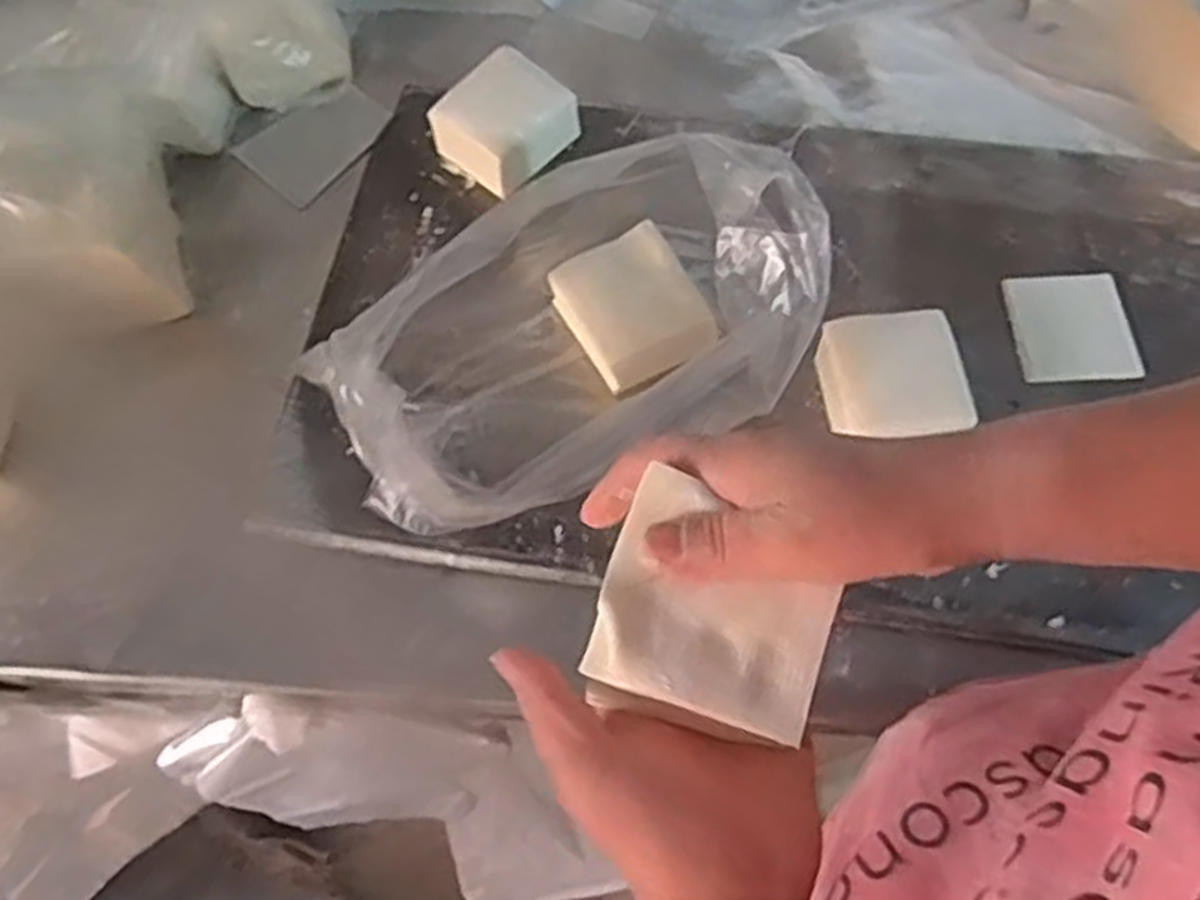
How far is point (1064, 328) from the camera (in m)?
0.65
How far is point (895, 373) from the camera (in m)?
0.58
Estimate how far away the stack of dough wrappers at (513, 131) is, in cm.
70.7
